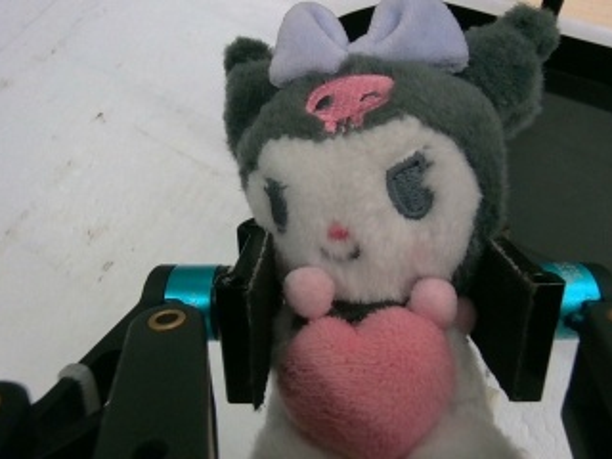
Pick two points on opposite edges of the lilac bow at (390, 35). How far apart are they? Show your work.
Actual size ≈ 3.6 cm
Edges: (277, 46), (459, 30)
Apparent size = sqrt((459 - 277)^2 + (46 - 30)^2) = 183 px
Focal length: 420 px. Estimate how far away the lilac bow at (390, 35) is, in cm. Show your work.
Depth = focal length * actual size / apparent size = 420 * 3.6 / 183 = 8.3 cm
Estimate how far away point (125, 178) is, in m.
0.325
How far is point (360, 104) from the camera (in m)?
0.073
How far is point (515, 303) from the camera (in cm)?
7.5
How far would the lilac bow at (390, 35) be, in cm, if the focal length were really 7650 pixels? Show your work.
Depth = focal length * actual size / apparent size = 7650 * 3.6 / 183 = 150.5 cm
